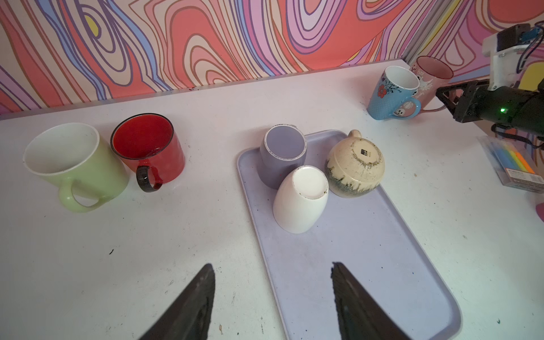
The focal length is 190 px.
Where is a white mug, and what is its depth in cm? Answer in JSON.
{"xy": [303, 191], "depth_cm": 26.1}
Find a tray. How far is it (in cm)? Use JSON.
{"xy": [361, 235], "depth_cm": 34.4}
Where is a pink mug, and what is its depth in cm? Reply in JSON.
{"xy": [433, 73], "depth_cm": 46.4}
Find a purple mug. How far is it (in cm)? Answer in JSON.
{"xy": [284, 145], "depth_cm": 31.8}
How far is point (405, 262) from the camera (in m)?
0.329
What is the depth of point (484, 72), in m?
0.558
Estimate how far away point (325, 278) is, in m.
0.302
